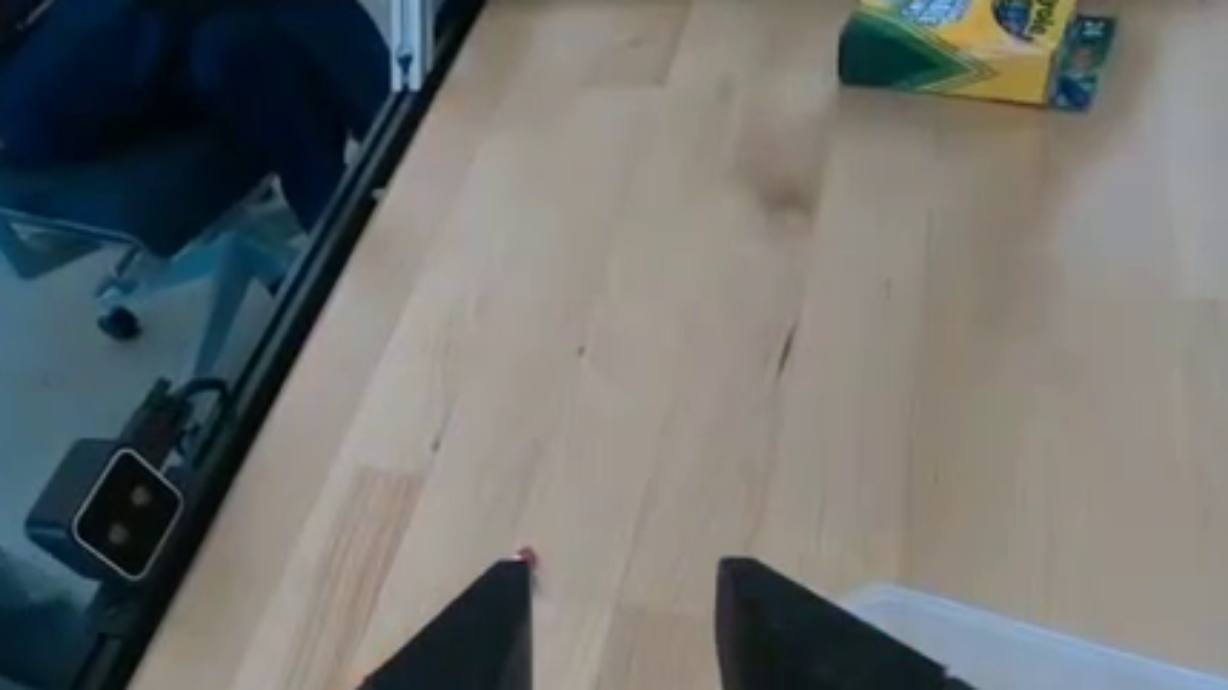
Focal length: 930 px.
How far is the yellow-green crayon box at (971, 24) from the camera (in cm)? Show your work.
Physical size ≈ 12.2 cm
Edges: (855, 11), (1111, 40)
Size in pixels = √((1111 - 855)² + (40 - 11)²) = 258 px
Depth = focal length × physical size / size in pixels = 930 × 12.2 / 258 = 44.0 cm
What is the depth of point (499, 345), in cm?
42.3
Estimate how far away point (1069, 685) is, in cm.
28.7
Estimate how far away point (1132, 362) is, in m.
0.34
